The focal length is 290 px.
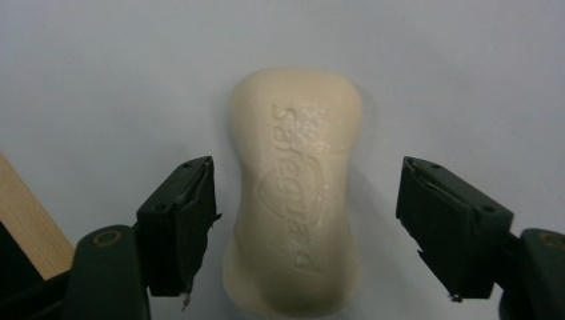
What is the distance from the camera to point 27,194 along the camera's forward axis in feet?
0.425

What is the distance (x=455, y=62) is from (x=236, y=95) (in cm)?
10.3

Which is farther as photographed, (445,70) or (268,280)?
(445,70)

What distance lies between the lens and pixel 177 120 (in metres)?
0.132

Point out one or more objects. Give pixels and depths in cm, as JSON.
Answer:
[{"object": "soap bar", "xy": [296, 187], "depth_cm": 9.8}]

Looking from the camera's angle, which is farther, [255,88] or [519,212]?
[519,212]

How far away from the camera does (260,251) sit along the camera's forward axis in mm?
98

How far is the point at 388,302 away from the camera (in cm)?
12.8

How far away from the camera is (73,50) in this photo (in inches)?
5.24

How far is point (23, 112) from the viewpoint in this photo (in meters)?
0.131

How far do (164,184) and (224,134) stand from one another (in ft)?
0.186

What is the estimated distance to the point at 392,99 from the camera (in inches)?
5.23

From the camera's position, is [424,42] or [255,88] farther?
[424,42]

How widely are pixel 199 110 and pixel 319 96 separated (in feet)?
0.193

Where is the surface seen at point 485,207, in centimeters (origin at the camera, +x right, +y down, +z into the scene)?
(4.8, 1.1, 6.7)

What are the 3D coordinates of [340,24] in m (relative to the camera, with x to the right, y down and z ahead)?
(0.027, -0.063, 0.135)

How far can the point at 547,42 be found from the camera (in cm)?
13.5

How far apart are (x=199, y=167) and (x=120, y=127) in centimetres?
6.7
